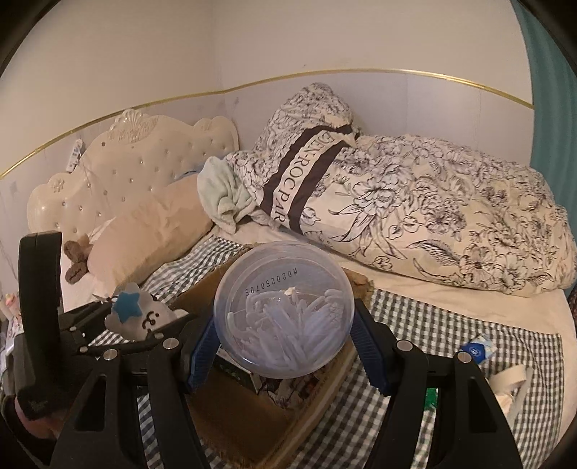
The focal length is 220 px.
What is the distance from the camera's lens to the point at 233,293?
95mm

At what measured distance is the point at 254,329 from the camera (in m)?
0.087

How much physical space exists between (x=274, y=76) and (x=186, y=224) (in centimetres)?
116.7

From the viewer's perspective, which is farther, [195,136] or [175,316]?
[195,136]

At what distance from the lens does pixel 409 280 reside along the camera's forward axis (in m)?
0.466

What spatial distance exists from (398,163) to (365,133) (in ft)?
2.207

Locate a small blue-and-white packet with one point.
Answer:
(476, 348)

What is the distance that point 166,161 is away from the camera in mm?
1169

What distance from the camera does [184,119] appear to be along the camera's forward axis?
4.141 feet

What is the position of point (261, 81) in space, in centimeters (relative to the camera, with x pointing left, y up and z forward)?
(18.1, 109.6, 122.3)

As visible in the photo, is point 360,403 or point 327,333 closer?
point 327,333

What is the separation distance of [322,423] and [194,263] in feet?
1.670

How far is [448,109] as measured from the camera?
71.1cm

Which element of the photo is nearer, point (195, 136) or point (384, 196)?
point (384, 196)

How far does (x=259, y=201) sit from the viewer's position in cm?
60.6

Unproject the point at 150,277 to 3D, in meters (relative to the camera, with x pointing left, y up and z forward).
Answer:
(0.371, -0.095, 0.514)

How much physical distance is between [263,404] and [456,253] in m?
0.478

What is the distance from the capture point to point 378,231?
0.465 meters
